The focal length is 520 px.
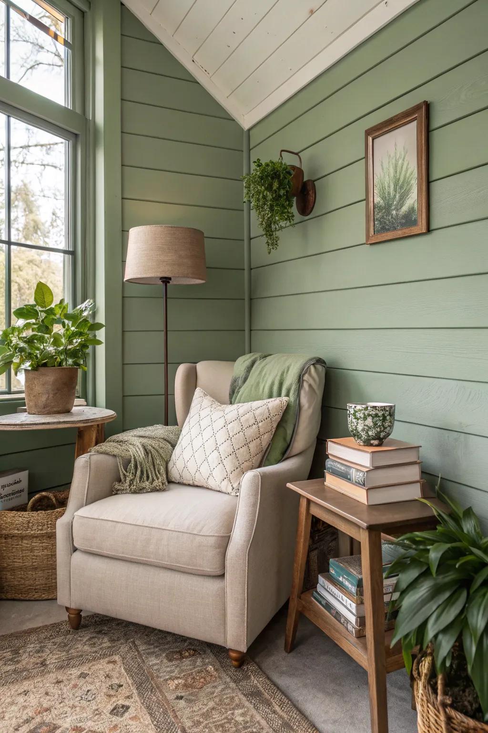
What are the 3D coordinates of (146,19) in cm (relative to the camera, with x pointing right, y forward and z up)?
(-48, 254, 169)

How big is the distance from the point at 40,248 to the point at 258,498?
1639 mm

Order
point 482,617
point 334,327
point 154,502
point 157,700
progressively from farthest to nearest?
point 334,327 > point 154,502 > point 157,700 > point 482,617

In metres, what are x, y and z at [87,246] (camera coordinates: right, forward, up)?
(-0.78, 2.60, 0.60)

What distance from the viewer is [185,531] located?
1.57 meters

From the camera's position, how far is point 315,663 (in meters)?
1.60

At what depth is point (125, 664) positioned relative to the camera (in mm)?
1583

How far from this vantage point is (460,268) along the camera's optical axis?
5.18 feet

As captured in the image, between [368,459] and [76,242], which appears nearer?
[368,459]

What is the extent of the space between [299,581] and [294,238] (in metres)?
1.48

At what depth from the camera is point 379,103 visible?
187 cm

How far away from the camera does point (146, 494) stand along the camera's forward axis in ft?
6.07

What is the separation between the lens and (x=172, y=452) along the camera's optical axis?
208 centimetres

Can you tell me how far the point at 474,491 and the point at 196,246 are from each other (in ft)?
4.99

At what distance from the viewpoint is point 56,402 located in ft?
6.77

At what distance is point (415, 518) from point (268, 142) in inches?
78.9

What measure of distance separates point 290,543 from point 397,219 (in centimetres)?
116

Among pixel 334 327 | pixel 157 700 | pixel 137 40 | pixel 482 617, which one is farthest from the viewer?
pixel 137 40

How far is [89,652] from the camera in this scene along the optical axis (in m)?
1.65

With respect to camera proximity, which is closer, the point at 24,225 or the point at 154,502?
the point at 154,502

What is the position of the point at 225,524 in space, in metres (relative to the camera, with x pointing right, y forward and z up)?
(-0.06, 1.57, -0.48)

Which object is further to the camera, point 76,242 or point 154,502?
point 76,242

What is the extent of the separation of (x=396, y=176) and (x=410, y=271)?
33cm
